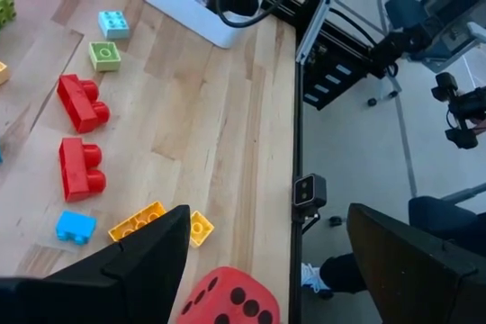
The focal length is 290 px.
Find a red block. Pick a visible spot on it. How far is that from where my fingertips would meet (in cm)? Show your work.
Where the fingertips would meet: at (271, 215), depth ≈ 11.0 cm
Red block: at (89, 112), depth ≈ 33.5 cm
Forward = object depth - fingertip depth = 33.5 - 11.0 = 22.5 cm
Right of the fingertips ≈ -18.9 cm
Down from the fingertips ≈ -7.9 cm
Total distance = √(forward² + right² + down²) = √(22.5² + (-18.9)² + (-7.9)²) = 30.4 cm
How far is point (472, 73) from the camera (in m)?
3.303
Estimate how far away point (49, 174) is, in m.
0.320
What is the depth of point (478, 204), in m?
2.465
